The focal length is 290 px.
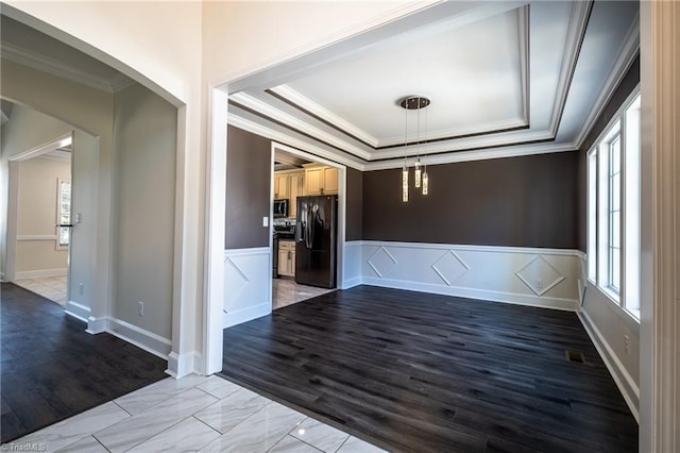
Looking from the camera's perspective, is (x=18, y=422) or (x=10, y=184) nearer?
(x=18, y=422)

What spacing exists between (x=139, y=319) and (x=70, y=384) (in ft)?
2.44

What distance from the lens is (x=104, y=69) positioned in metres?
2.89

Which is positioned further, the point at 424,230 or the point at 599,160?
the point at 424,230

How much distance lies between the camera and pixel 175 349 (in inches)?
91.6

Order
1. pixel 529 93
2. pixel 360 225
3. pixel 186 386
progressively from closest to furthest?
pixel 186 386
pixel 529 93
pixel 360 225

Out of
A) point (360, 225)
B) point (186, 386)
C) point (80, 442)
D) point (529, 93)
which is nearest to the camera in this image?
point (80, 442)

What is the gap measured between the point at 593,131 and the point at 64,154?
363 inches

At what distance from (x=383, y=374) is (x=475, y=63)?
2.83 meters

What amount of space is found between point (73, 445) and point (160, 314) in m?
1.15

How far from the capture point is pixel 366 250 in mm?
6078

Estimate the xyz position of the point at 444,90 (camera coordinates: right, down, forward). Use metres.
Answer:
(1.15, -1.48, 3.18)

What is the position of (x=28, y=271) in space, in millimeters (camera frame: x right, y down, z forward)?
(-6305, 913, 5875)

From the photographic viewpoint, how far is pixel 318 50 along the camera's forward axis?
5.80ft

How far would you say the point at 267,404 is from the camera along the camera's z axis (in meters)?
1.94

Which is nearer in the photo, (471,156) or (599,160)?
(599,160)

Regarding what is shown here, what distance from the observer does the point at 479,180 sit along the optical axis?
16.2 feet

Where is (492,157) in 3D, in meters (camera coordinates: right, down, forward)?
(2.53, -1.14, 4.82)

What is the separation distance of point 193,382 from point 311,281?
141 inches

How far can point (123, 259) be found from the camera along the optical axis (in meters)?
3.01

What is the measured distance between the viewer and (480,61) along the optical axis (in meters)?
2.59

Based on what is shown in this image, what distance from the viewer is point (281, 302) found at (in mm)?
4566

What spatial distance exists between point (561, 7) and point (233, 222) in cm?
354
